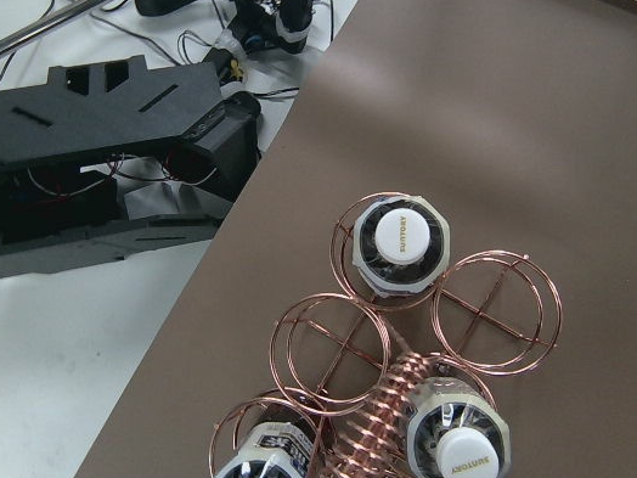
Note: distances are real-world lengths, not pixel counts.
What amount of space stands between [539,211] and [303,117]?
0.239m

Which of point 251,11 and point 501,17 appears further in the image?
point 251,11

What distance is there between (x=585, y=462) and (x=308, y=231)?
0.311m

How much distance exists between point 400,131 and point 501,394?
0.836 ft

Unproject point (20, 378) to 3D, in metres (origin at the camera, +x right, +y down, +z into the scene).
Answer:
(-0.353, 0.166, 0.673)

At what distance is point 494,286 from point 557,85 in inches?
7.74

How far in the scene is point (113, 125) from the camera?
1.742 feet

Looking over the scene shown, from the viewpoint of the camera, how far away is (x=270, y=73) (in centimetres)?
67.9

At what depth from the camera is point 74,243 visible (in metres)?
0.577

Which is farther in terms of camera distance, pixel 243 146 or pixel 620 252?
pixel 243 146

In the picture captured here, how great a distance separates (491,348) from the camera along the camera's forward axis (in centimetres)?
50.2

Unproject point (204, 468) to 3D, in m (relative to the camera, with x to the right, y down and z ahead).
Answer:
(-0.104, 0.211, 0.525)

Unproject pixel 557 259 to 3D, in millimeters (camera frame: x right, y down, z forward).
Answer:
(212, 18, 503)

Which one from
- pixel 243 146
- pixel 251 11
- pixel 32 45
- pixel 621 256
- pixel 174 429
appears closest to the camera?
pixel 621 256

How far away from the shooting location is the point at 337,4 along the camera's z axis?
673mm

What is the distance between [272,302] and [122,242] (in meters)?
0.185

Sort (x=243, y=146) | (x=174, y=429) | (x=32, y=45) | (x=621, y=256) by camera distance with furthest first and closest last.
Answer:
(x=32, y=45) → (x=243, y=146) → (x=174, y=429) → (x=621, y=256)

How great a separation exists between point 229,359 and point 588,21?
0.464 metres

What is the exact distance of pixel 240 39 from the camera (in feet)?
2.140

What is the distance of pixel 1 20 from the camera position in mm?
756

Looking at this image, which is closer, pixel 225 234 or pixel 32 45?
pixel 225 234

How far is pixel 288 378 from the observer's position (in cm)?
52.3

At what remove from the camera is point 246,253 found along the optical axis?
1.789 feet
